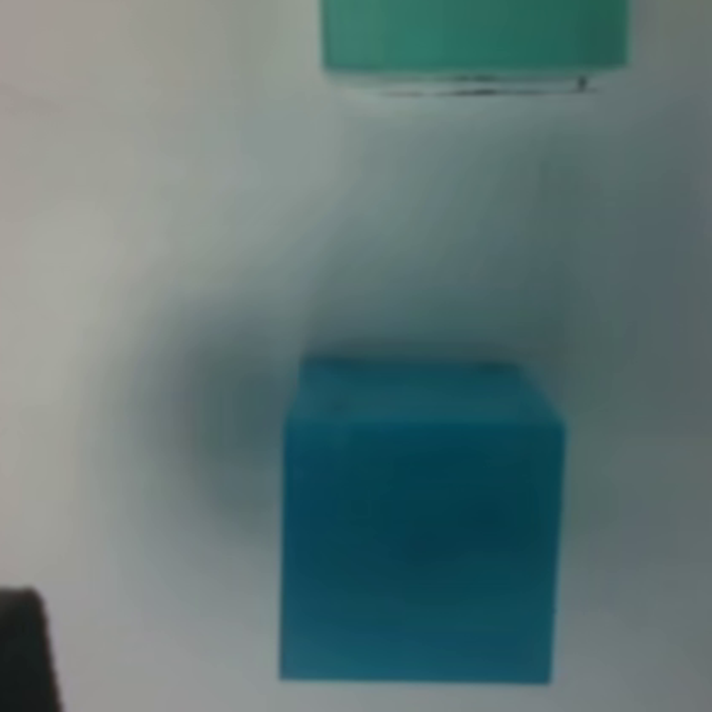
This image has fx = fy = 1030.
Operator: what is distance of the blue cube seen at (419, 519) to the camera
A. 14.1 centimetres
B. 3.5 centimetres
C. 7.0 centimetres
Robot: A
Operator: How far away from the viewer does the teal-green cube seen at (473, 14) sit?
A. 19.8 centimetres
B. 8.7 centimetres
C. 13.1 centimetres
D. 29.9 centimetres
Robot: C
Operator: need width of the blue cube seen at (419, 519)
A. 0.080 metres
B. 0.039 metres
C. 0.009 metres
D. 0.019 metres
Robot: B
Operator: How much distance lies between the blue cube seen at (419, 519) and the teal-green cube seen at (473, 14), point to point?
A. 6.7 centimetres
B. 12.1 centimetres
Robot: A
